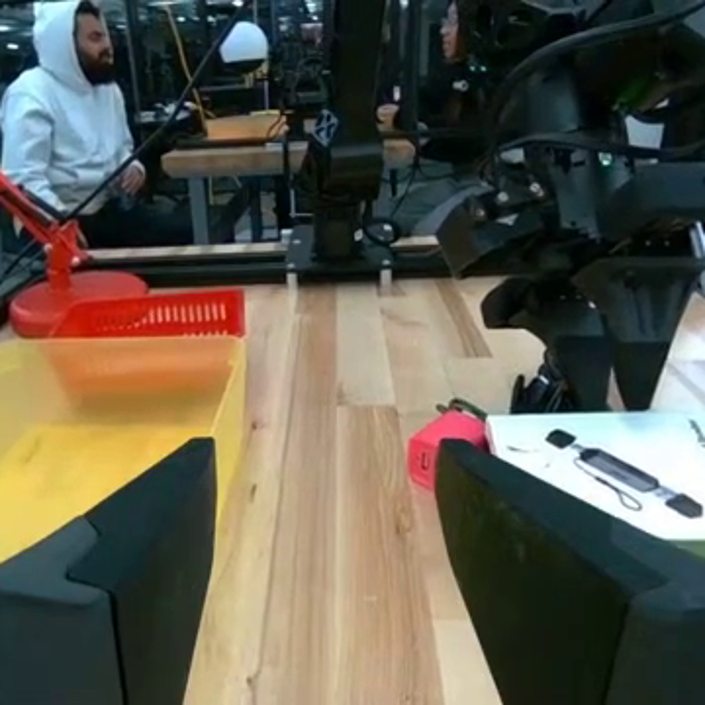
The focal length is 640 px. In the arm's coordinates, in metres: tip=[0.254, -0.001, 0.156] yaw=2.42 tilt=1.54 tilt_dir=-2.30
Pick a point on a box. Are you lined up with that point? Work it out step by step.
Box: pixel (651, 467)
Spot straight below the gripper: below the picture
Gap right in the picture: about 0.173 m
Gap up in the picture: about 0.179 m
Picture right, in the arm's axes = (cos(yaw), sin(yaw)) = (cos(2.42), sin(2.42)) = (-0.751, 0.661)
Picture up, in the arm's axes = (-sin(yaw), cos(yaw)) = (-0.661, -0.751)
Move = gap right * picture right + gap up * picture up = 0.173 * (-0.751, 0.661) + 0.179 * (-0.661, -0.751) = (-0.248, -0.020) m
Goal = tip + move = (0.254, -0.001) + (-0.248, -0.020) = (0.006, -0.021) m
Distance to move = sqrt((-0.248)^2 + (-0.020)^2) = 0.249 m
Lined up (within 0.02 m)? 0.249 >= 0.02, so no
